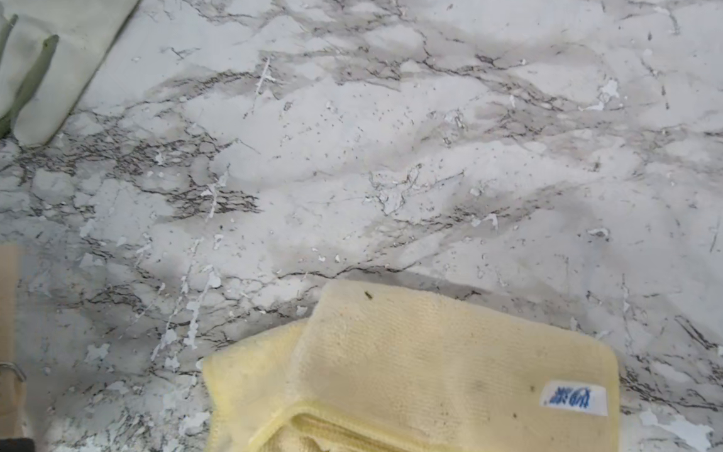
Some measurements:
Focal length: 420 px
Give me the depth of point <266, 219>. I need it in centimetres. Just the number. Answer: 28.4
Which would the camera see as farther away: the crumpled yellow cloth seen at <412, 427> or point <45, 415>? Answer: point <45, 415>
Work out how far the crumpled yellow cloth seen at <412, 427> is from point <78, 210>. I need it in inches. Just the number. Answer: 10.9
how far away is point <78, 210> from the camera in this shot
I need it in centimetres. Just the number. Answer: 32.8
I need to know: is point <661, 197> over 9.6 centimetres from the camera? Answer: Yes.
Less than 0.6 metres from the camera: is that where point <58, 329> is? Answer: Yes.
